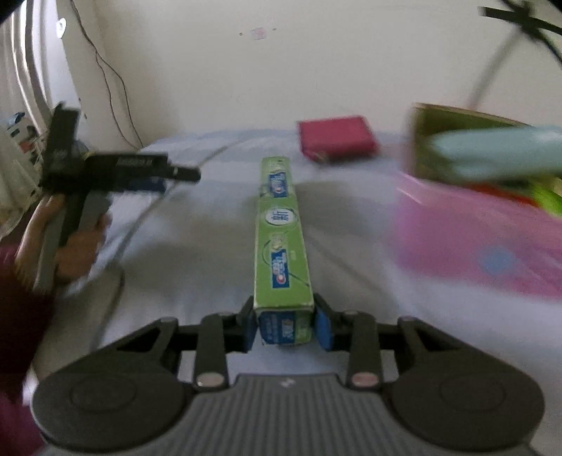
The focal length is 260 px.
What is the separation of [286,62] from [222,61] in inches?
6.07

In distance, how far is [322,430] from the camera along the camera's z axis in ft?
0.13

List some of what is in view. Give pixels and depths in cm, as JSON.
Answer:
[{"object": "red pouch", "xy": [335, 139], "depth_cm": 31.2}, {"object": "striped bedsheet", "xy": [196, 252], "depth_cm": 22.4}, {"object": "green toothpaste box", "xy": [282, 239], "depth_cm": 15.0}]

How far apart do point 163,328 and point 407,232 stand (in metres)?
0.15

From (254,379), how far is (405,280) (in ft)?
0.46

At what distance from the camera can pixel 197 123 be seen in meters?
0.60

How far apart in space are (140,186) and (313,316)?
0.722 feet

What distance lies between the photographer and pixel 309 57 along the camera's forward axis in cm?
38.8

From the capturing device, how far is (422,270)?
16.7 cm

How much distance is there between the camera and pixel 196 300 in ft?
0.60

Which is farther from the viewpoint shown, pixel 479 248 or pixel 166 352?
pixel 479 248

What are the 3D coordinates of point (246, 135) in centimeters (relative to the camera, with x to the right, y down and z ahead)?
(-8.1, -20.9, 47.4)

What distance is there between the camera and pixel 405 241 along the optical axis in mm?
160

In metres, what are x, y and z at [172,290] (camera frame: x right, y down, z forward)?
(-0.091, 0.038, 0.192)

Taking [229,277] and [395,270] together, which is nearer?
[395,270]

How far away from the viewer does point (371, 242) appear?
0.649ft

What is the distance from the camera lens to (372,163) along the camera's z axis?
303mm

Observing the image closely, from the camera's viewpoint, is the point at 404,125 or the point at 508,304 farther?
the point at 404,125
